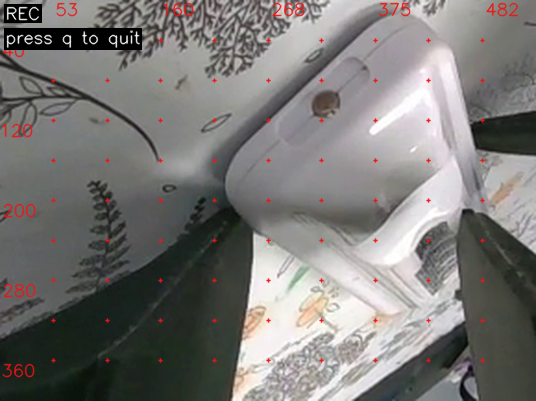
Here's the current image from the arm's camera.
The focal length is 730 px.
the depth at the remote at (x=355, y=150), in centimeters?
13.3 centimetres
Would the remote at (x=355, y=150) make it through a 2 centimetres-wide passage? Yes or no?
no
